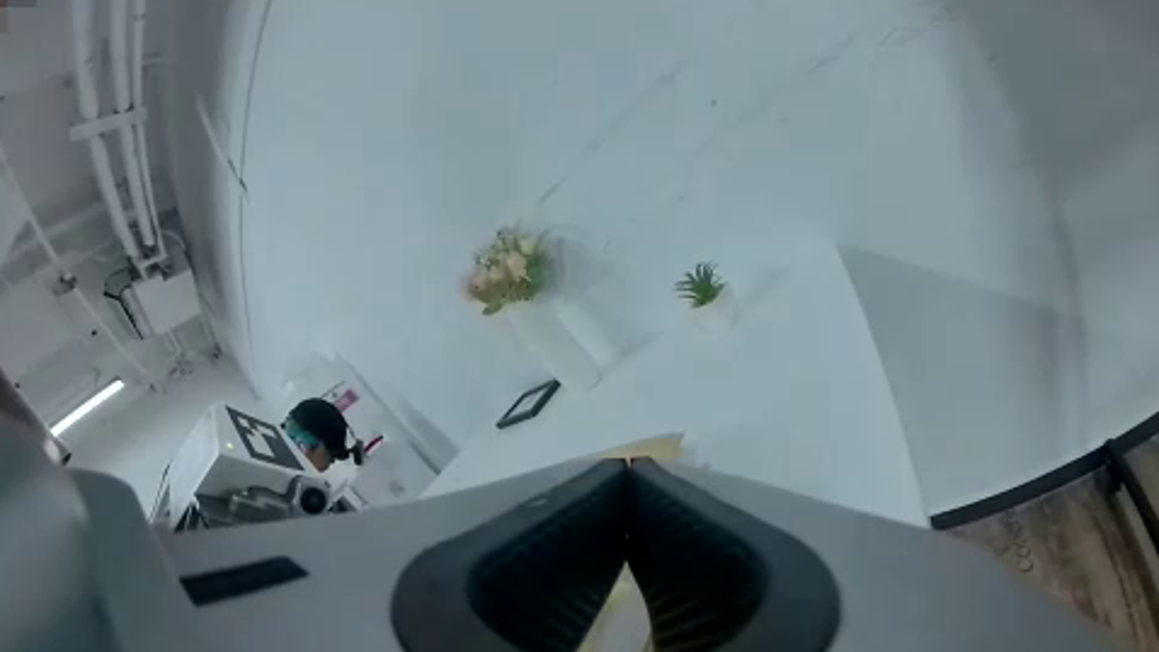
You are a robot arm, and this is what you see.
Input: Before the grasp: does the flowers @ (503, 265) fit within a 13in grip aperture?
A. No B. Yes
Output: B
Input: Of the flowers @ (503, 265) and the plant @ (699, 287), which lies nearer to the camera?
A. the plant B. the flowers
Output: A
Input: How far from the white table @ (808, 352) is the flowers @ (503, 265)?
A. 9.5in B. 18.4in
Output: B
